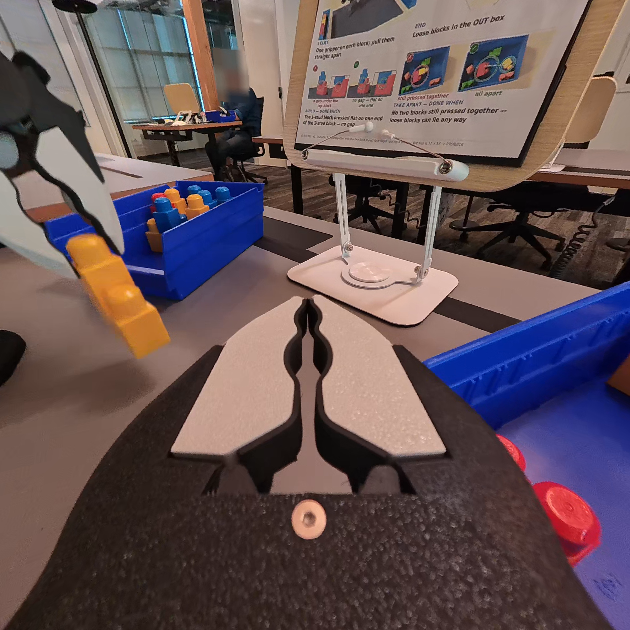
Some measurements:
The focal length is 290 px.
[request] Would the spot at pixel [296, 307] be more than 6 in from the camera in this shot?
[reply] nope
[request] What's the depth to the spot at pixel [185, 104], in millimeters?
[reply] 2889 mm
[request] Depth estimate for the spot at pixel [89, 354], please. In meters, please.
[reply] 0.323 m
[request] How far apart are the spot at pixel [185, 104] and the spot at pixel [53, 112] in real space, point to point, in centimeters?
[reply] 353.5 cm
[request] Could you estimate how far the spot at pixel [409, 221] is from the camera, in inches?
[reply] 106.8 in
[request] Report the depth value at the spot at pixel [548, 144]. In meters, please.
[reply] 0.241 m
